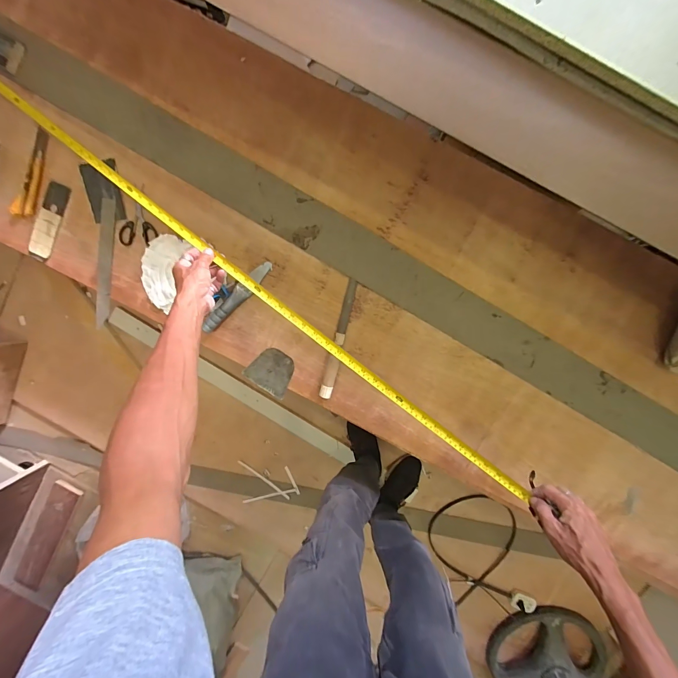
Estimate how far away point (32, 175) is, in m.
0.680
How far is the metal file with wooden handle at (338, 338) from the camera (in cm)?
69.4
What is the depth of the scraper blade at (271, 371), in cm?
72.5
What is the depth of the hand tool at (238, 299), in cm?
69.3
